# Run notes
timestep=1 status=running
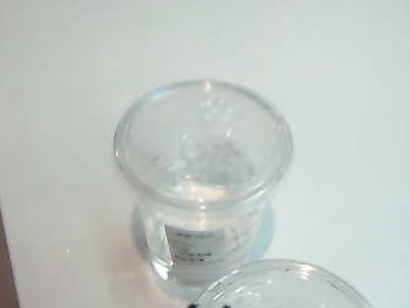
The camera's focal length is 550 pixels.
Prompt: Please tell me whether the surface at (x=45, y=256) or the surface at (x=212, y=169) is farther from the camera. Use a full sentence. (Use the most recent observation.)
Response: Comparing the surface at (x=212, y=169) and the surface at (x=45, y=256), the more distant object is the surface at (x=45, y=256).

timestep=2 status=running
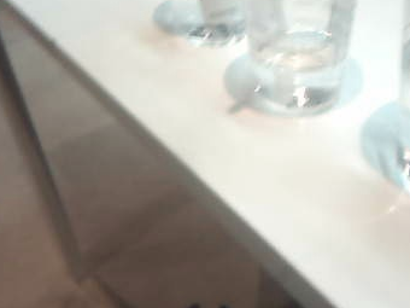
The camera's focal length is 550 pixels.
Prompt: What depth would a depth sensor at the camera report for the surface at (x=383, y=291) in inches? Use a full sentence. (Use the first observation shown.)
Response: The distance between the lens and the surface at (x=383, y=291) is 14.6 inches.

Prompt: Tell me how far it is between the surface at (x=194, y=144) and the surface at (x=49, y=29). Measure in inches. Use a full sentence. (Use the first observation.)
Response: The surface at (x=194, y=144) and the surface at (x=49, y=29) are 13.0 inches apart.

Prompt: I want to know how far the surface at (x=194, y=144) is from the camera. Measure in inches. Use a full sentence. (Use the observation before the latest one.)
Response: The distance from the camera to the surface at (x=194, y=144) is 11.7 inches.

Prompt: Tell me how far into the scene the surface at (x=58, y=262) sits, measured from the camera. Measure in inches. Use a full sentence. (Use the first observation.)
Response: From the lens, the surface at (x=58, y=262) is about 15.2 inches away.

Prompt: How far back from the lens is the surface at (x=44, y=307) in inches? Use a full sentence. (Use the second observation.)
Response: The distance from the camera to the surface at (x=44, y=307) comes out to 47.4 inches.

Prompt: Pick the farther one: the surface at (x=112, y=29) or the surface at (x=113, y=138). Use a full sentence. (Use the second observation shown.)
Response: Of the surface at (x=112, y=29) and the surface at (x=113, y=138), the one with the larger depth is the surface at (x=113, y=138).

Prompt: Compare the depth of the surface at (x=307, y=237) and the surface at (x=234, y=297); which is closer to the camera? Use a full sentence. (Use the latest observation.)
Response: Comparing how far the surface at (x=307, y=237) and the surface at (x=234, y=297) are from the camera, the nearer is the surface at (x=307, y=237).

